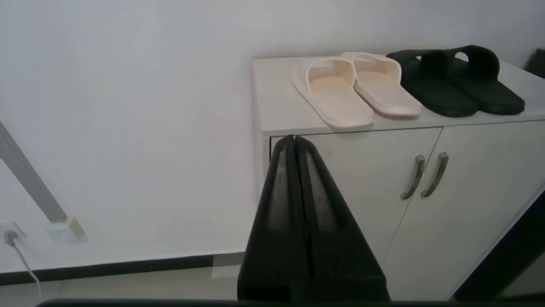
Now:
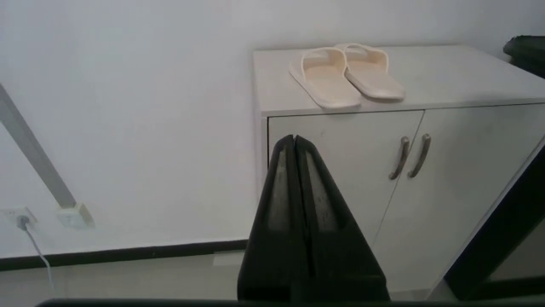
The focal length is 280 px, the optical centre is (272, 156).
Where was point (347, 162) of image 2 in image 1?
[356, 183]
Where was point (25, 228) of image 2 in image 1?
[12, 244]
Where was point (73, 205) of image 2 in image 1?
[64, 219]
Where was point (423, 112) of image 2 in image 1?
[441, 129]
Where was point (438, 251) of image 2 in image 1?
[450, 270]
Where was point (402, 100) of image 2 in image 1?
[418, 116]
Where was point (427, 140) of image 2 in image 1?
[444, 158]
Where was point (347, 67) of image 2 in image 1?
[356, 79]
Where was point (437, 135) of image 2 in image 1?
[455, 153]
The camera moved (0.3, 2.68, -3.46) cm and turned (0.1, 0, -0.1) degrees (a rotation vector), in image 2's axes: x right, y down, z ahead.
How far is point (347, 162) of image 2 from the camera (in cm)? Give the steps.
Same point in image 1: (356, 183)
Lens distortion: small
Without the rotation = (356, 183) rotated by (-0.1, 0, 0.1) degrees = (356, 184)
Disparity in y = 184 - 162 = 22 px
Pixels from centre = 184 - 156 = 28 px
Depth = (focal length · move down - pixels from centre · move ahead) / disparity = (280 · 2.68 - 28 · (-3.46)) / 22 = (750.4 - (-96.88)) / 22 = 847.28 / 22 = 38.5 cm
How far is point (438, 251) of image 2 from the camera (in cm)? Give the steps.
Same point in image 1: (450, 270)
Lens distortion: small
Without the rotation = (450, 270) rotated by (-0.1, 0, 0.1) degrees = (450, 271)
Disparity in y = 271 - 251 = 20 px
Pixels from centre = 271 - 156 = 115 px
Depth = (focal length · move down - pixels from centre · move ahead) / disparity = (280 · 2.68 - 115 · (-3.46)) / 20 = (750.4 - (-397.9)) / 20 = 1148.3 / 20 = 57.4 cm
